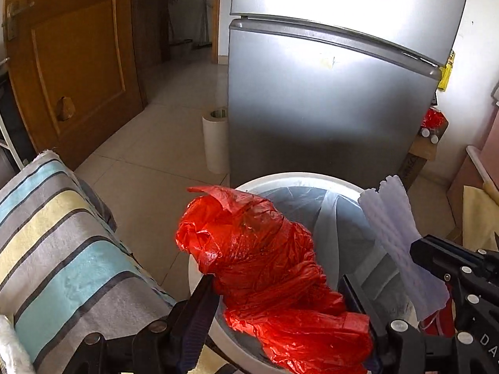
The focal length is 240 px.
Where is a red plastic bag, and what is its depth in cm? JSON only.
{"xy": [270, 281], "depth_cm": 9.8}
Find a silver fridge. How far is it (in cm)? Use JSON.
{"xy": [342, 38], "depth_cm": 37.3}
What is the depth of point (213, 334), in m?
0.17
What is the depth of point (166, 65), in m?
2.00
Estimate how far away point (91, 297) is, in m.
0.13
